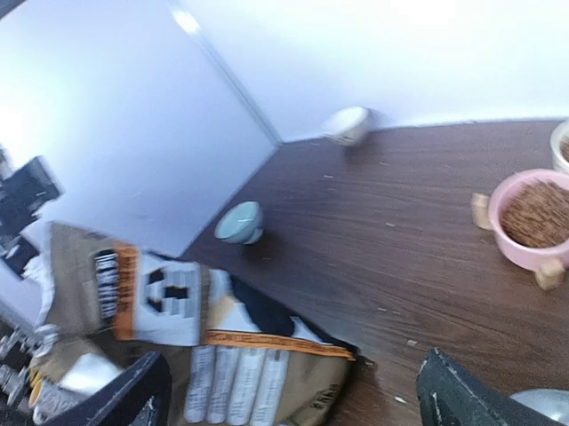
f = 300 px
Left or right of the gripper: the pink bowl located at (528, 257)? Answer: It's right for the pink bowl located at (528, 257).
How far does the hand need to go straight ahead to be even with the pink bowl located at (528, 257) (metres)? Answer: 0.139 m along the approach axis.
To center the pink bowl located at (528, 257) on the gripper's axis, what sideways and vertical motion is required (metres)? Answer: The gripper should go 0.243 m right and 0.053 m down.
